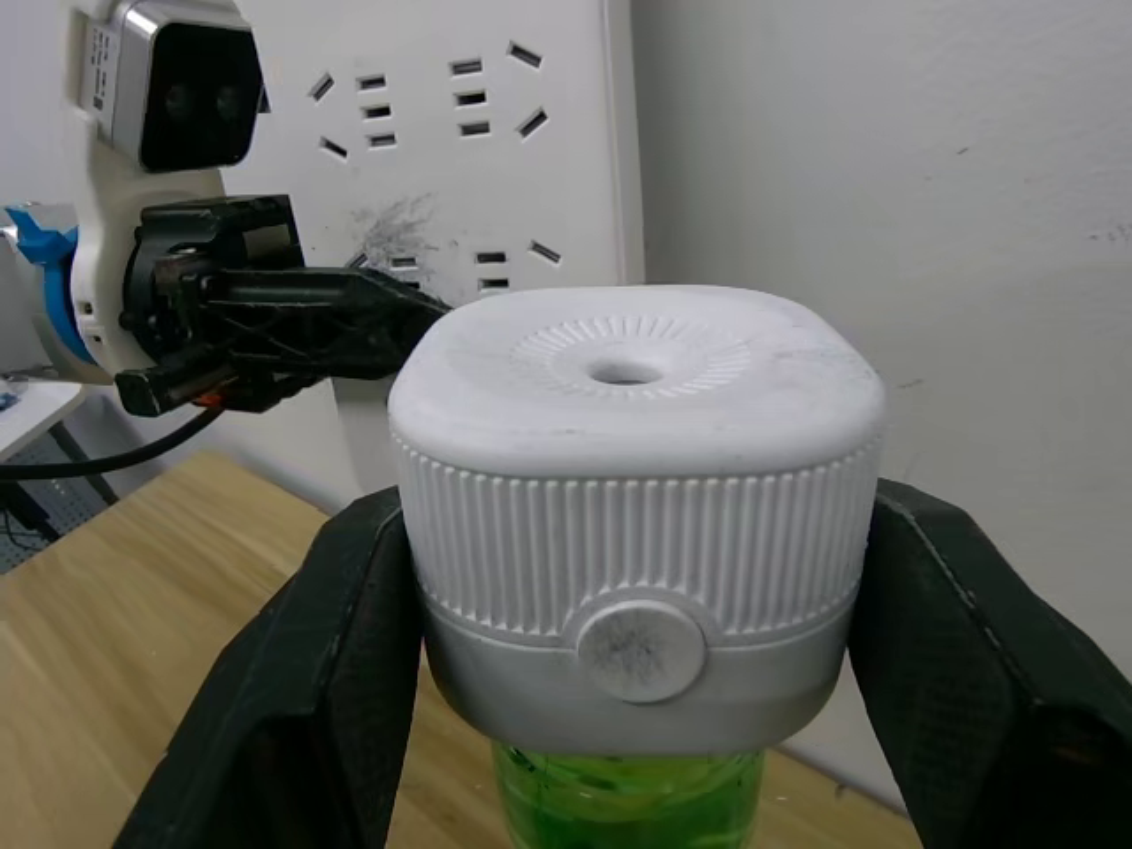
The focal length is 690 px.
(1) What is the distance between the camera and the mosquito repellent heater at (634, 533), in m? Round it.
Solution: 0.07 m.
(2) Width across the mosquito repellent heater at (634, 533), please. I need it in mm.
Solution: 50 mm.
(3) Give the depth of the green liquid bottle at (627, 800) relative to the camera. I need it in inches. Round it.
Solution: 3 in.
